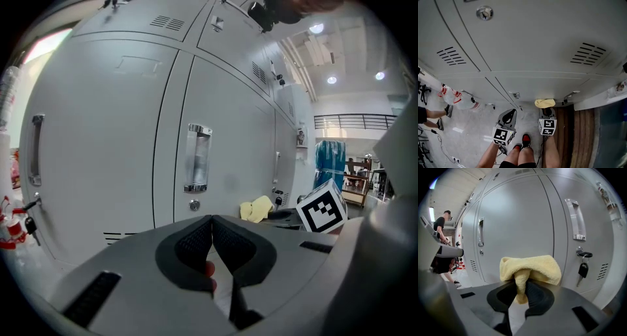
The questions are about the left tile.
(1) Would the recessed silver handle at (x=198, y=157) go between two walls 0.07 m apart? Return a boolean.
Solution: true
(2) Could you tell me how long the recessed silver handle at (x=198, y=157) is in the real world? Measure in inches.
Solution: Somewhere around 4.2 in.
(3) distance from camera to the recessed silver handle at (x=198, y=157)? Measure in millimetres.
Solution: Roughly 151 mm.
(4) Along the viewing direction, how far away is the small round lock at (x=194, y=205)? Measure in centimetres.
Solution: That's 15.6 cm.
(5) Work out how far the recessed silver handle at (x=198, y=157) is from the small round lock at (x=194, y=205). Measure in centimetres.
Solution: roughly 7.9 cm
